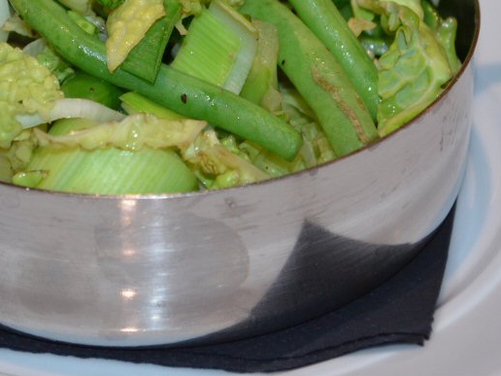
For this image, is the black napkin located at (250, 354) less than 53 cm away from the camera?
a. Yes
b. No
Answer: a
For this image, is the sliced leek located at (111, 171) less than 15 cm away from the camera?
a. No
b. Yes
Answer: a
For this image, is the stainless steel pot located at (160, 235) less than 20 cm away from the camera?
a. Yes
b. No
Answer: b
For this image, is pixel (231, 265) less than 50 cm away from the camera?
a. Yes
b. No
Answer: a
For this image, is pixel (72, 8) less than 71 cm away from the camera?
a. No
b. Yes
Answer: b
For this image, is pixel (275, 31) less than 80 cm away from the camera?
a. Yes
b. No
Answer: a
